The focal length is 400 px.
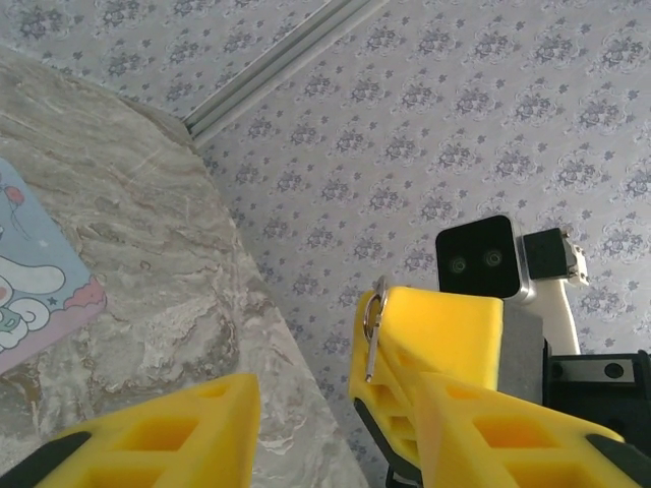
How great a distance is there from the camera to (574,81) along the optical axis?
57.1cm

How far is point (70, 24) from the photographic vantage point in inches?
18.34

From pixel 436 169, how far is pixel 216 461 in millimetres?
623

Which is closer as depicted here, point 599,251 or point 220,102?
point 599,251

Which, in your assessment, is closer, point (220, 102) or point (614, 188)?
point (614, 188)

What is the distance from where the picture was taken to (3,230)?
24.3 cm

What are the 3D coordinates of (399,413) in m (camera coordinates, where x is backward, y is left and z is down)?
(-0.123, -0.021, 0.052)

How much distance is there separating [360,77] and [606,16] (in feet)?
1.18

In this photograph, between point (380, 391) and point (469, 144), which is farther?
point (469, 144)

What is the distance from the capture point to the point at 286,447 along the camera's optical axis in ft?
1.59

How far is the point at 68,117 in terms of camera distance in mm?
456

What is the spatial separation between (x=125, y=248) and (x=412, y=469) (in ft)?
1.29

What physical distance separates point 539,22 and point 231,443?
2.324ft

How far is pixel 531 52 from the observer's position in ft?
1.93

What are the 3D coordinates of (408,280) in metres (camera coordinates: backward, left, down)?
(-0.653, -0.127, 0.058)

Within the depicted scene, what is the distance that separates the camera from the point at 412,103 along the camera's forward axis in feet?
2.12

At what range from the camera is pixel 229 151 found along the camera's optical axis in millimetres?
756
